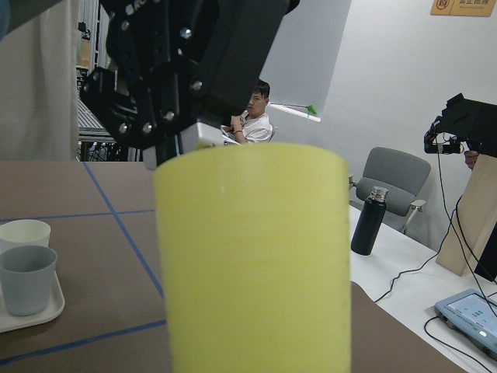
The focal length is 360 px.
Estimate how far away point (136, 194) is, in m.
1.03
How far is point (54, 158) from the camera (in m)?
1.66
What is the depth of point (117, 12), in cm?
22.8
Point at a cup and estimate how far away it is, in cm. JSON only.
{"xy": [256, 256], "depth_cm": 12.6}
